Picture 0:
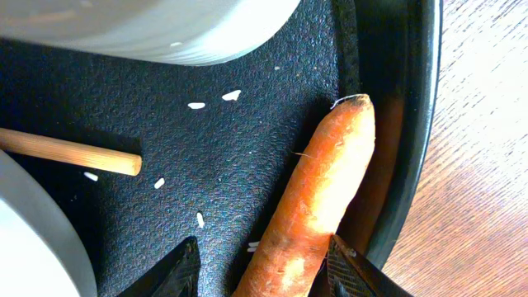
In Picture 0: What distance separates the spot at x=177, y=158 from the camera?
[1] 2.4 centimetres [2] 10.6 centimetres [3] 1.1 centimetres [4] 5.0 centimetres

[2]

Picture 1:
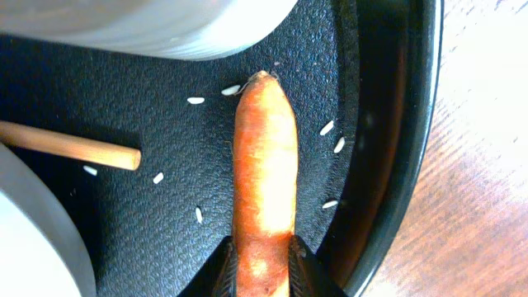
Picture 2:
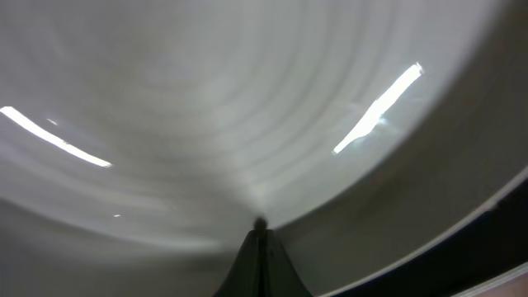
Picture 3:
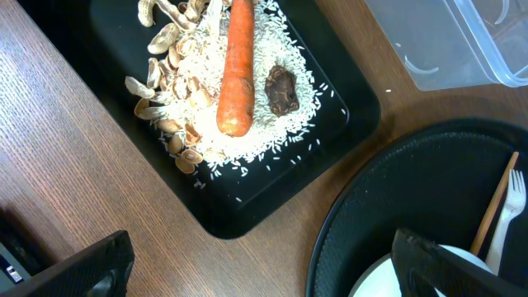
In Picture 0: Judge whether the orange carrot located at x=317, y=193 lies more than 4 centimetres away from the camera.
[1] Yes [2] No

[1]

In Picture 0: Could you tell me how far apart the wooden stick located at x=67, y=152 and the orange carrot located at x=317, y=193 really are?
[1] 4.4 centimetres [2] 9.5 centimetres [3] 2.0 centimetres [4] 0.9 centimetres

[2]

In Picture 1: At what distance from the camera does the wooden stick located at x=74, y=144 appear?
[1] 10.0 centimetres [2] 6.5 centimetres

[1]

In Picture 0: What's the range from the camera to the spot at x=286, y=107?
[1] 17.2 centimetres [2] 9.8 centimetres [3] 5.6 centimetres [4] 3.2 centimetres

[2]

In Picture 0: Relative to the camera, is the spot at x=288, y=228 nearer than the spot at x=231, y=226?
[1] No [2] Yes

[2]

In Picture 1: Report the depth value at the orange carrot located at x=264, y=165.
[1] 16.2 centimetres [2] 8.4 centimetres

[2]

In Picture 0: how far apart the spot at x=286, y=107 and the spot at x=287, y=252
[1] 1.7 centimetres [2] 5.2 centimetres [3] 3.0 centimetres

[2]

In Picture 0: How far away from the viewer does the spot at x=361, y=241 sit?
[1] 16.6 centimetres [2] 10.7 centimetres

[2]

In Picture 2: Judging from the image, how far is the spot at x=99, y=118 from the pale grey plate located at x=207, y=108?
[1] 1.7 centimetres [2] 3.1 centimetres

[2]

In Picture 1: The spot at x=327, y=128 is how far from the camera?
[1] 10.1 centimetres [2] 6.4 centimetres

[1]

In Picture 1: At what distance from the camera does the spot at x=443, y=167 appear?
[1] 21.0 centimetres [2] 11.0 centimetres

[2]

